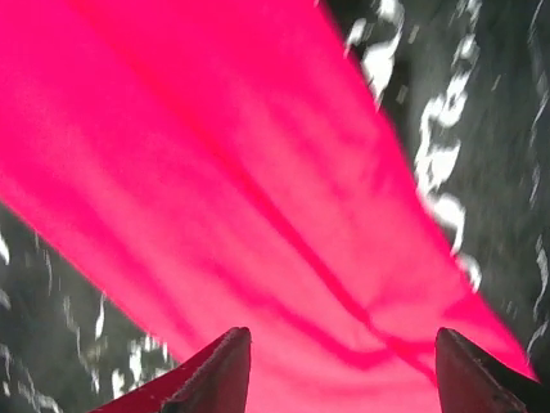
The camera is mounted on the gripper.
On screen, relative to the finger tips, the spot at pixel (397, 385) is lower.
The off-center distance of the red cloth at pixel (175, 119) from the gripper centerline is 8.7 centimeters left.
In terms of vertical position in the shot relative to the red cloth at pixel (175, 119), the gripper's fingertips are further down.
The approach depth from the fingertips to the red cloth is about 15.0 centimeters.
